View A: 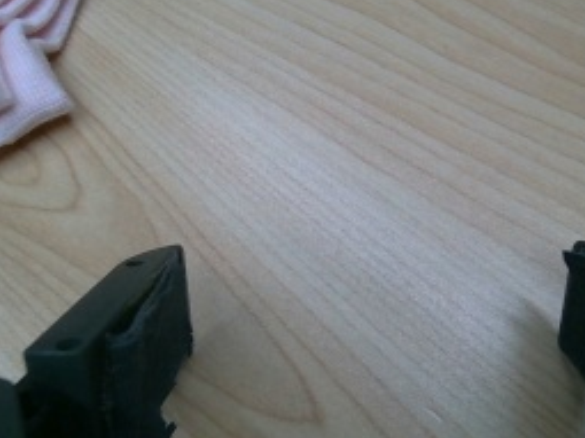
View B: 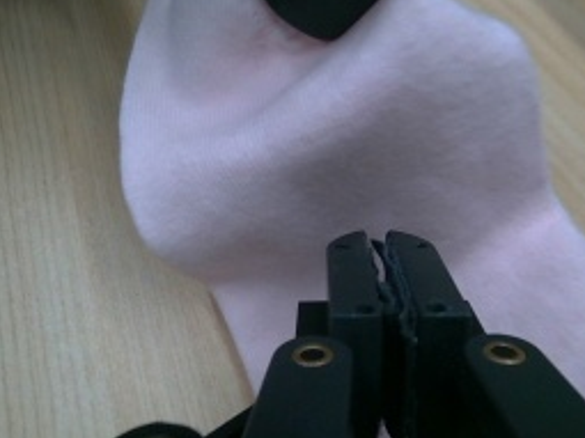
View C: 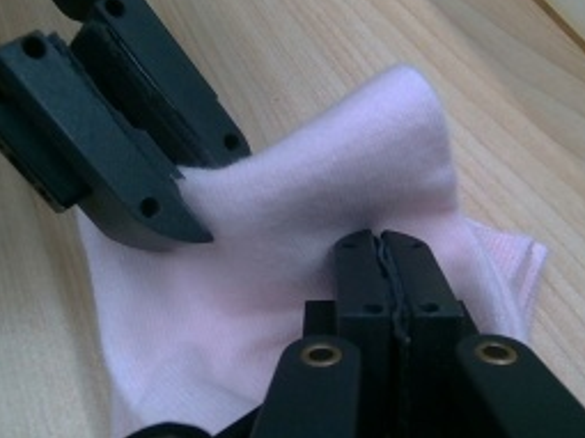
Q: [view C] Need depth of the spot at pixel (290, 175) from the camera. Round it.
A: 8 cm.
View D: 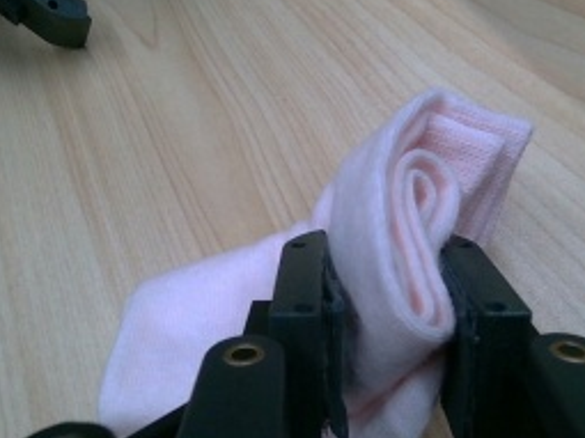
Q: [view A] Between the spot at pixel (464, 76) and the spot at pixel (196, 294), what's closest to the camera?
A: The spot at pixel (196, 294) sits closer.
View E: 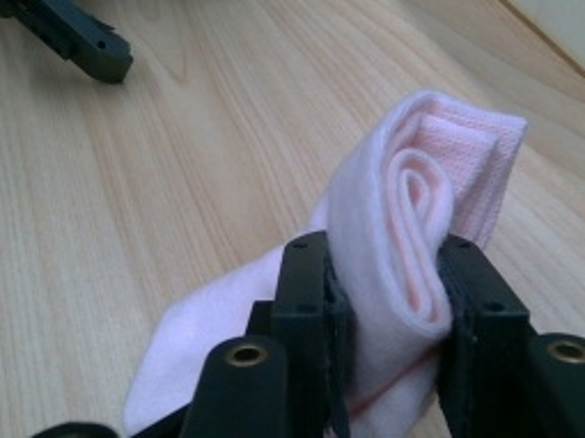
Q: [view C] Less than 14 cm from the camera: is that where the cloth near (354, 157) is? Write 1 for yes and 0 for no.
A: 1
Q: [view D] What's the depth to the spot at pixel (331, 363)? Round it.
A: Approximately 8 cm.
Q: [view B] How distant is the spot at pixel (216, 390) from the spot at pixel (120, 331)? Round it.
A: Approximately 3 cm.
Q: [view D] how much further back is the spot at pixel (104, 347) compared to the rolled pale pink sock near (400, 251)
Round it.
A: The gap is 5 cm.
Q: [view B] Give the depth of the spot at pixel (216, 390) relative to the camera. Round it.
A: It's roughly 11 cm from the lens.
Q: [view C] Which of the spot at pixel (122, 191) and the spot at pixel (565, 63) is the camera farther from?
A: My answer is the spot at pixel (565, 63).
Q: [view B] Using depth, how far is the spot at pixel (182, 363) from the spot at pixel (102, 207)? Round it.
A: I'd say 5 cm.
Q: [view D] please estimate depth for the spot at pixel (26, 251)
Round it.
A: Roughly 15 cm from the viewpoint.
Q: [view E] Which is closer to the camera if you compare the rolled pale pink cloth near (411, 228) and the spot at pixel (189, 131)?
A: That would be the rolled pale pink cloth near (411, 228).
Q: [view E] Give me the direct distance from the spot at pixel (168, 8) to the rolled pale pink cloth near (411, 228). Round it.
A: ~21 cm
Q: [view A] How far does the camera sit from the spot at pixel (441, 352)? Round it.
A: Depth: 10 cm.
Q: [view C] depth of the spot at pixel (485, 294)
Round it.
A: Depth: 9 cm.
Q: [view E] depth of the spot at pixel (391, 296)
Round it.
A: Depth: 8 cm.
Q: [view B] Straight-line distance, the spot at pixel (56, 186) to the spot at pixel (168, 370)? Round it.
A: Around 6 cm, point to point.
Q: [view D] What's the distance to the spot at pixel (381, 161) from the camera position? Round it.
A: Depth: 9 cm.
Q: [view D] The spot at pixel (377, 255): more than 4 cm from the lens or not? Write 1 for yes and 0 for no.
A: 1
